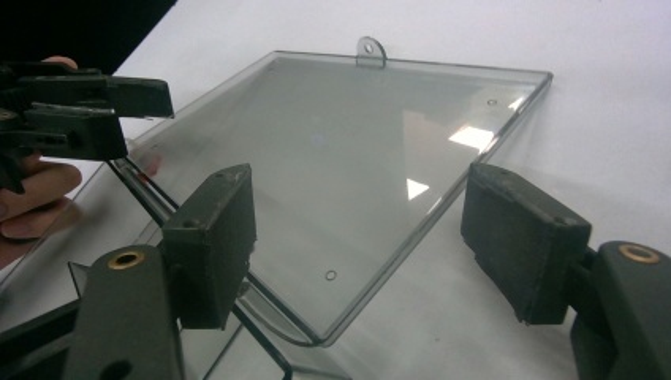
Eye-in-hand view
**What's the z-distance of the spot at x=244, y=57 from the camera, in inches?**
About 10.9 inches.

**From the spot at x=133, y=295, how far is the spot at x=553, y=309, in inches?**
About 3.1 inches.

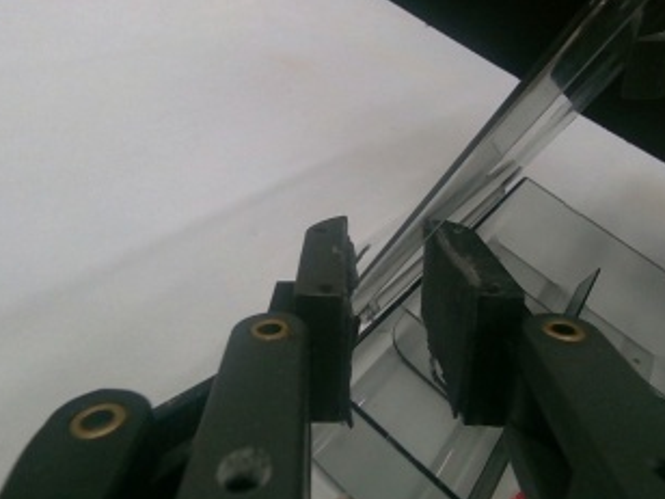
**What's the z-distance of the spot at x=80, y=271 from the camera, in inches?**
About 7.3 inches.

**From the spot at x=327, y=206, how far is the spot at x=80, y=271, in inches?**
About 4.9 inches.

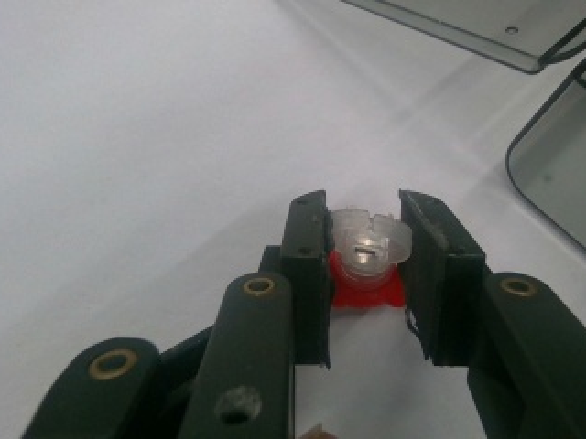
**What's the z-distance of the spot at x=376, y=306 from the camera, in inches?**
About 3.8 inches.

**From the spot at x=167, y=21, how far is the spot at x=191, y=240, in inches?**
About 3.5 inches.

